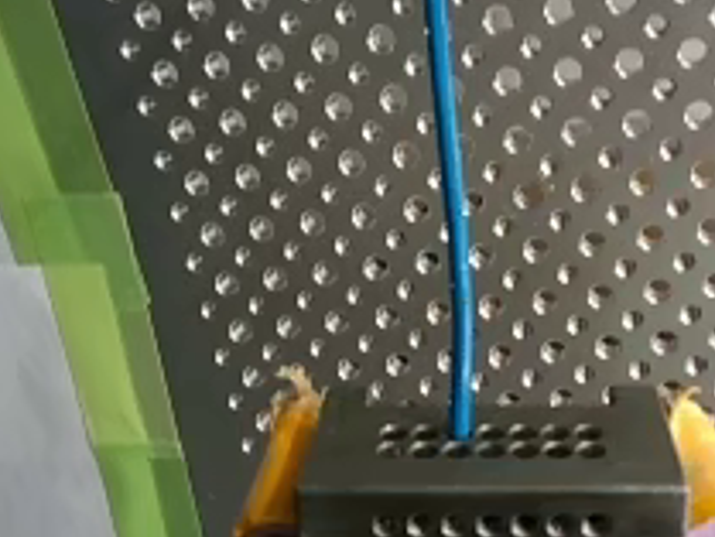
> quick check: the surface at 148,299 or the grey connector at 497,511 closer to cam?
Should be the grey connector at 497,511.
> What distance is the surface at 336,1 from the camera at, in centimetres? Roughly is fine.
Depth: 35 cm.
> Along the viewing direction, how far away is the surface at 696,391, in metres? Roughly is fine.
It's about 0.36 m away.
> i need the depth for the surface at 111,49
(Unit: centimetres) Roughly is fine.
Its depth is about 38 cm.
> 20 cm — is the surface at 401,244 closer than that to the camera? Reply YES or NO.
NO
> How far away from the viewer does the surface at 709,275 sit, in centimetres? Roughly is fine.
Its depth is about 34 cm.
